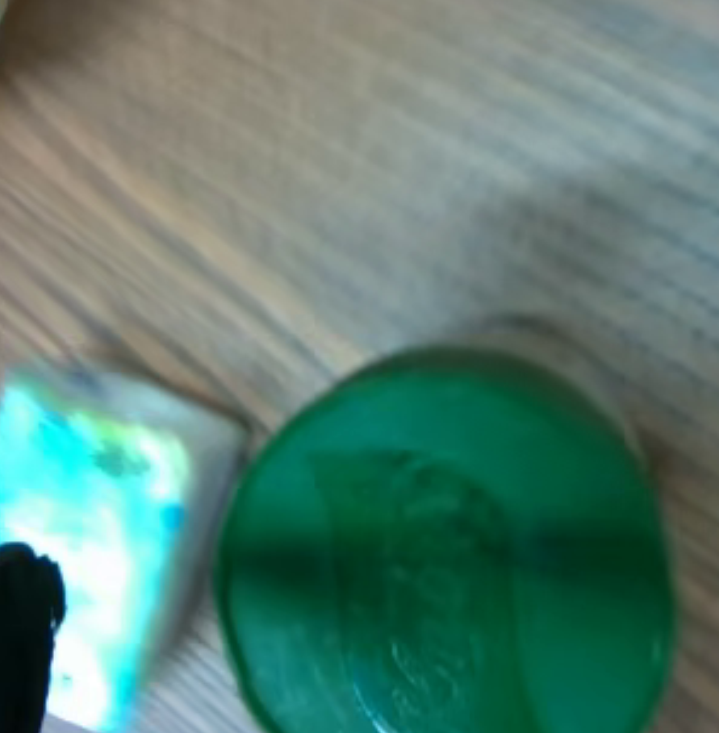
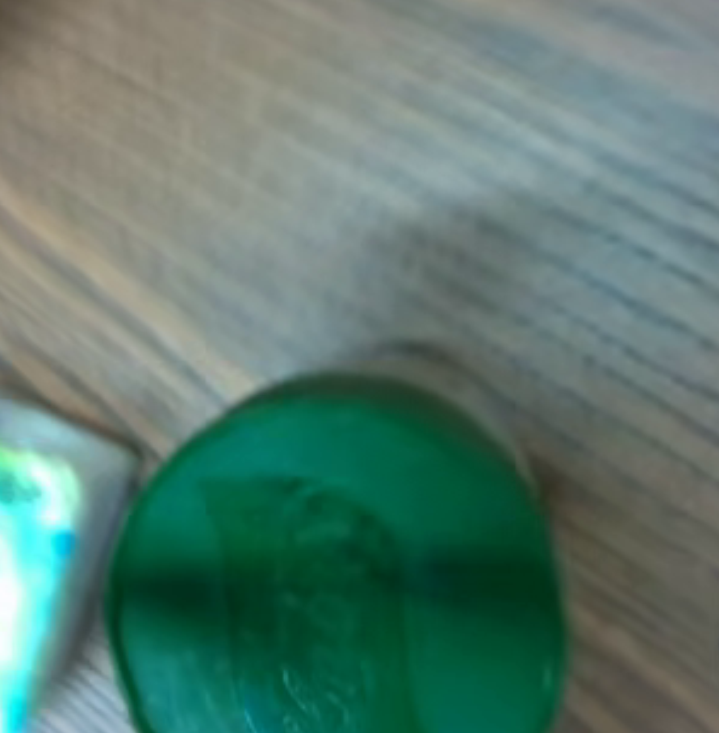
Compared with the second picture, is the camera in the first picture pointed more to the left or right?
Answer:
Left
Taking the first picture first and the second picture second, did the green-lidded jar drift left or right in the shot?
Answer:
Left
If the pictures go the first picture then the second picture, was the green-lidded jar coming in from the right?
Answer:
Yes
